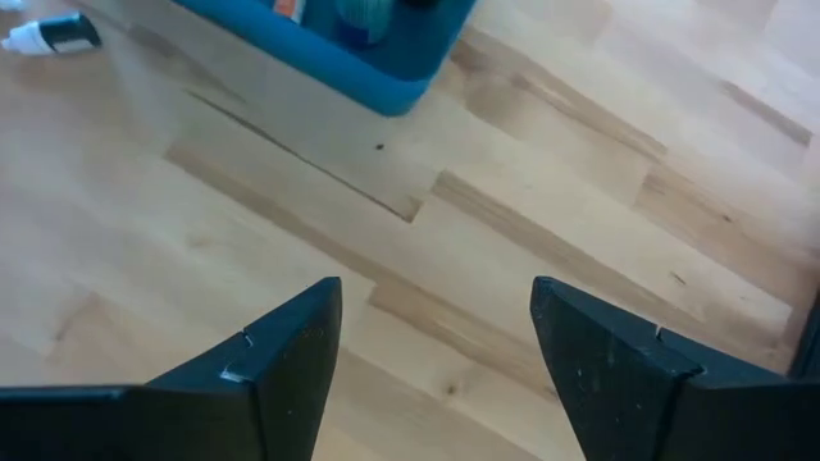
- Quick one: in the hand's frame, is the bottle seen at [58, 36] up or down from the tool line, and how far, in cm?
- Move the gripper 7.8 centimeters up.
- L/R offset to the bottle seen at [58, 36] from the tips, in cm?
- Just about 21.7 centimeters to the left.
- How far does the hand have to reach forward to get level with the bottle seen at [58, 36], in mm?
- Approximately 169 millimeters.
